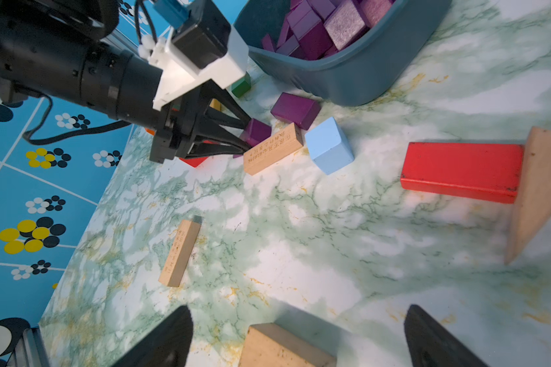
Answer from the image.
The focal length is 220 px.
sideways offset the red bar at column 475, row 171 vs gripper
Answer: Right 0.109 m
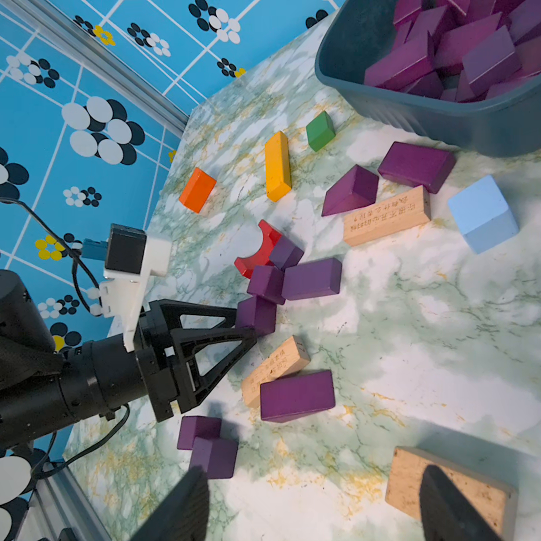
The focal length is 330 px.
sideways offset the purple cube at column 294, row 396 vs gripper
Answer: Left 0.010 m
